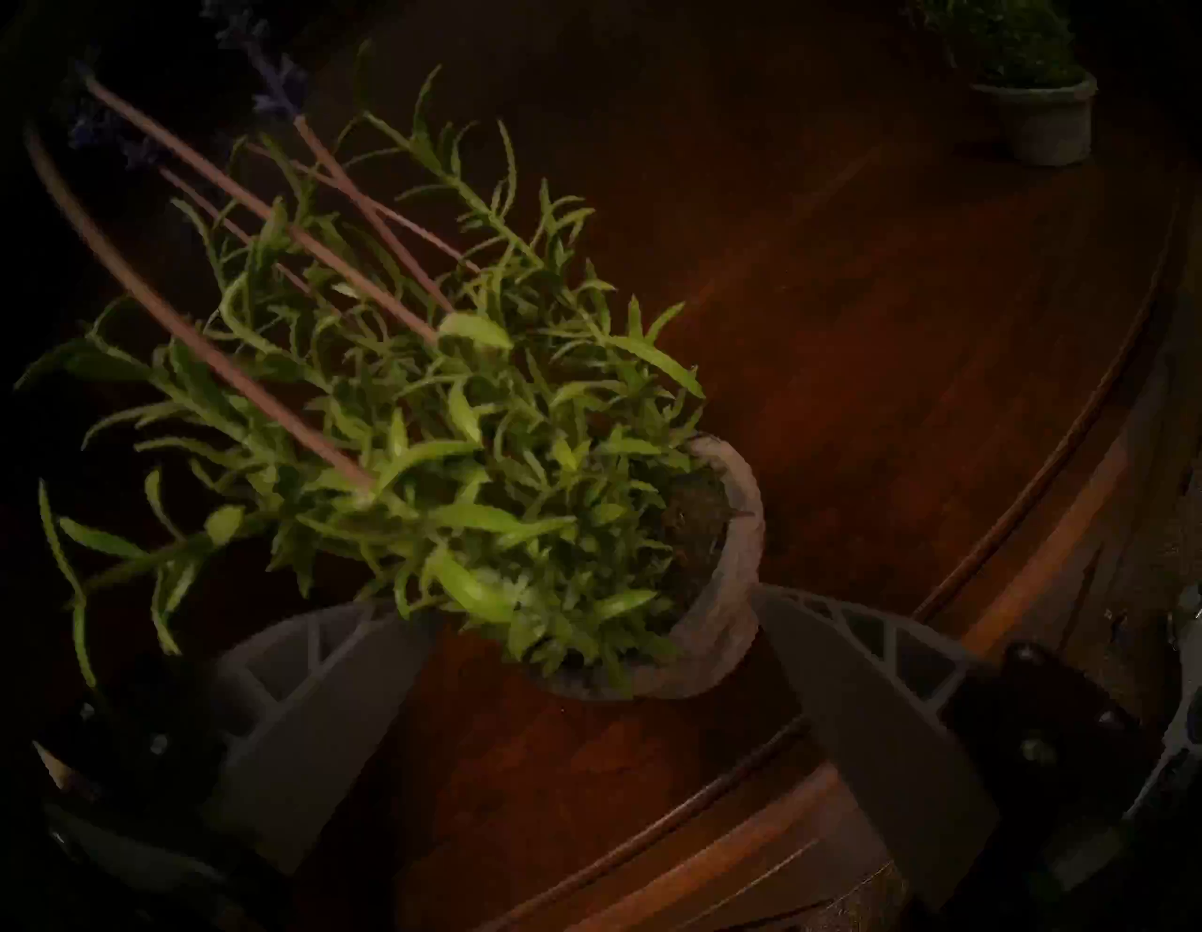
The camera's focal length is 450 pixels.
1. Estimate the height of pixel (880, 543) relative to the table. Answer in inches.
0.0 inches
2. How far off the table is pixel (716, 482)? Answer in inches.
2.3 inches
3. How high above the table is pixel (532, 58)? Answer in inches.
7.9 inches
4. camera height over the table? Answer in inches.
6.3 inches
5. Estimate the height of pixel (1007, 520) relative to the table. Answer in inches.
0.0 inches
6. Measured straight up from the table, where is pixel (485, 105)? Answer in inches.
7.7 inches
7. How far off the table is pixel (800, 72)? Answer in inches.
3.6 inches
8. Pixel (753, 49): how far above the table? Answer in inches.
5.0 inches
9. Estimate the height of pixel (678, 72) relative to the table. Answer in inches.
5.6 inches
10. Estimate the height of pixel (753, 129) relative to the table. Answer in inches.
3.0 inches
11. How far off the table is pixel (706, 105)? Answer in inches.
4.3 inches
